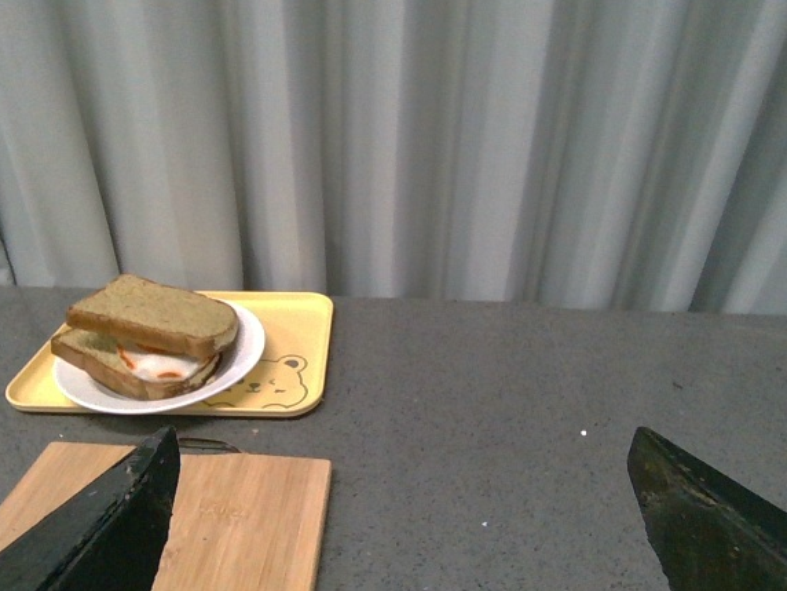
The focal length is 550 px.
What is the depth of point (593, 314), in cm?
68.3
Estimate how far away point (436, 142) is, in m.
0.653
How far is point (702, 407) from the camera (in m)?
0.524
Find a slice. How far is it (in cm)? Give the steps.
Pixel: (171, 318)
Edge pixels: (89, 297), (235, 335)
Size in the image = sqrt((235 - 89)^2 + (335 - 297)^2) = 151 px
True size ≈ 14.6 cm
Depth = focal length * true size / size in the image = 550 * 14.6 / 151 = 53.2 cm
